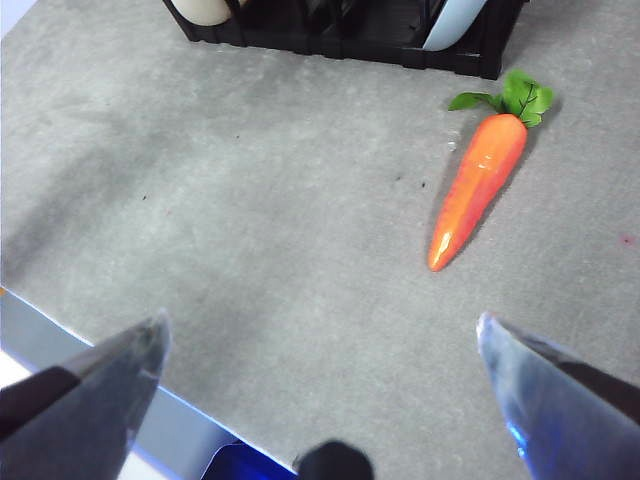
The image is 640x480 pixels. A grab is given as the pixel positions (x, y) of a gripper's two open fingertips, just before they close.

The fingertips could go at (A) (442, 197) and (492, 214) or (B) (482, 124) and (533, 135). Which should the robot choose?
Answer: A

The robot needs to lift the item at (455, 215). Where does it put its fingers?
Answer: [[440, 189], [503, 210]]

